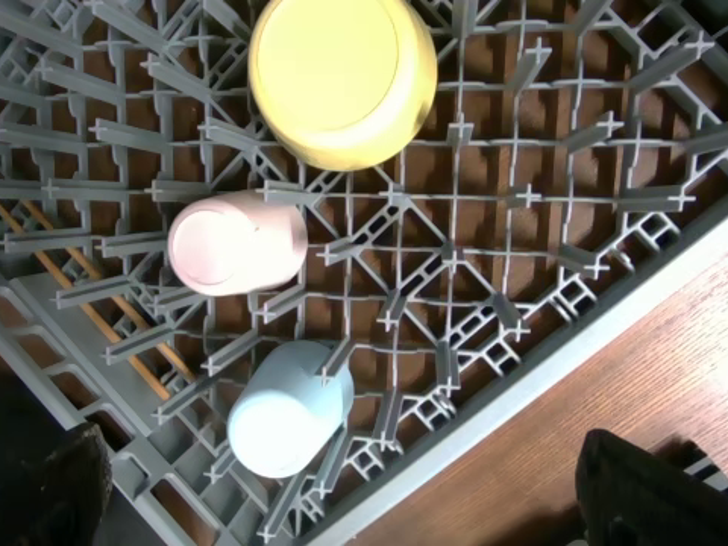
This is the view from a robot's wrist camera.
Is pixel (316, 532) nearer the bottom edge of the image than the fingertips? yes
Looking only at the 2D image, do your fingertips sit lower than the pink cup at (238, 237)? yes
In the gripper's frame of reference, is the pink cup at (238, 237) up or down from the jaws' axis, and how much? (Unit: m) down: 0.030 m
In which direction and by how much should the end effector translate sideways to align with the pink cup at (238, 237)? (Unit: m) left: 0.060 m
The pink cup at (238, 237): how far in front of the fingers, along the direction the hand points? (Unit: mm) 198 mm
